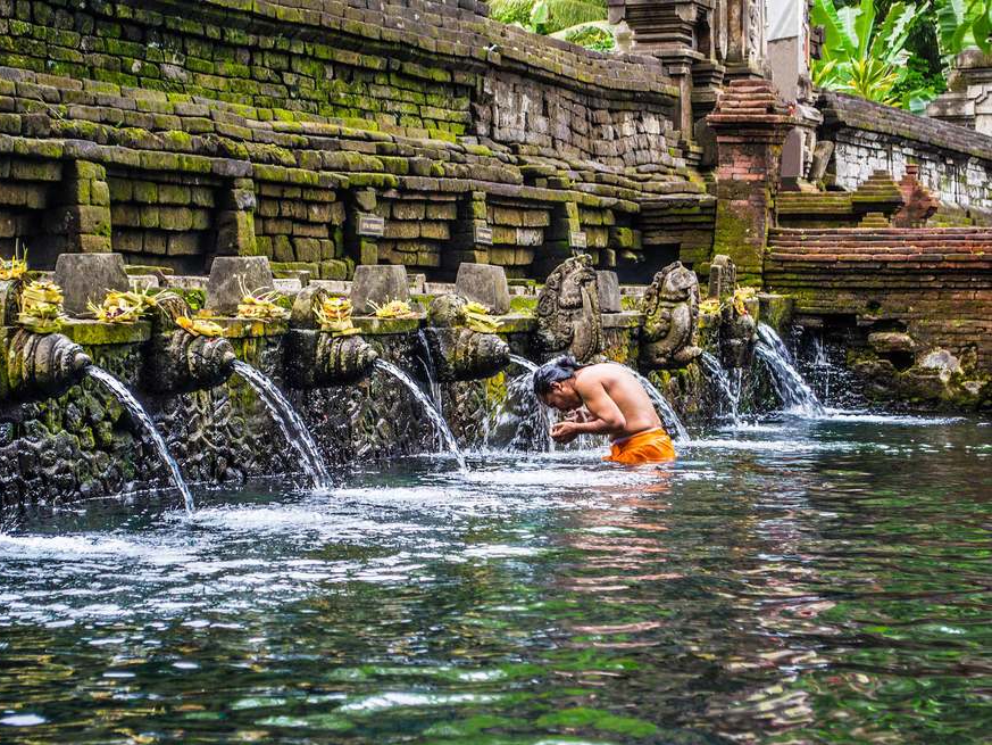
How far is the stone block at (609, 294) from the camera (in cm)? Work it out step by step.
Opposite edges: (606, 270), (611, 313)
Physical size ≈ 37.4 cm
Size in pixels = √((611 - 606)² + (313 - 270)²) = 43 px
Focal length ≈ 1640 px
Distance = focal length × physical size / size in pixels = 1640 × 37.4 / 43 = 1426.4 cm
